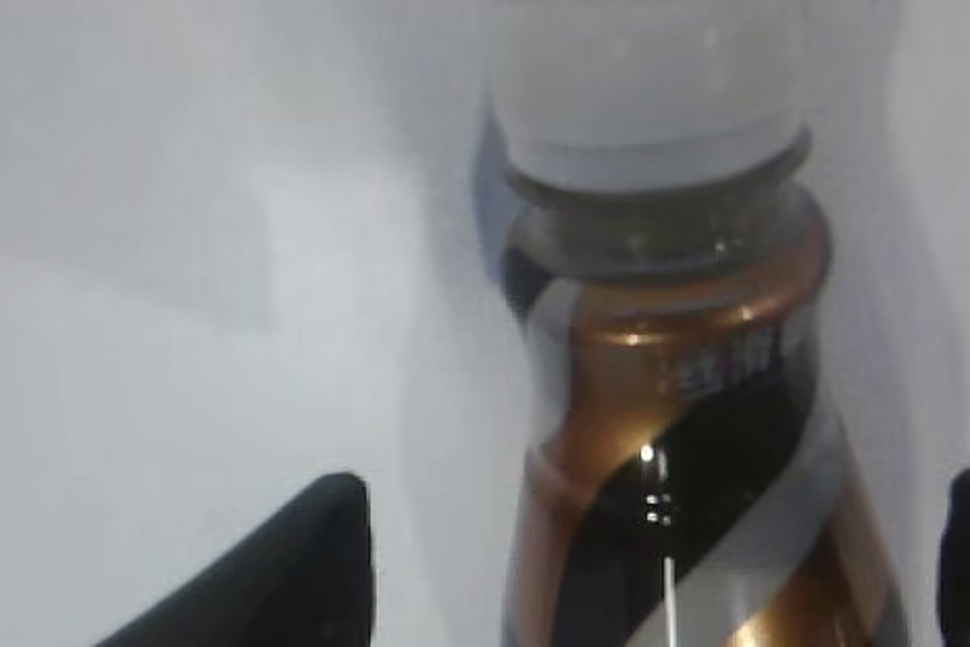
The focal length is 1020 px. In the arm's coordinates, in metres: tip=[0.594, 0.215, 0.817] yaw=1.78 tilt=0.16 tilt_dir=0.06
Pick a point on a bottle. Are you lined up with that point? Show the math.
Bottle: at (690, 602)
Spot straight below the gripper: (657, 545)
Gap right in the image ≈ 0.004 m
Gap up in the image ≈ 0.000 m
Image right, in the arm's axes = (cos(yaw), sin(yaw)) = (cos(1.78), sin(1.78)) = (-0.208, 0.978)
Image up, in the arm's axes = (-sin(yaw), cos(yaw)) = (-0.978, -0.208)
Move = gap right · image right + gap up · image up = 0.004 · (-0.208, 0.978) + 0.000 · (-0.978, -0.208) = (-0.001, 0.004) m
Goal = tip + move = (0.594, 0.215) + (-0.001, 0.004) = (0.593, 0.219) m
Distance to move = √((-0.001)² + 0.004²) = 0.004 m
Lined up (within 0.02 m)? 0.004 < 0.02, so yes
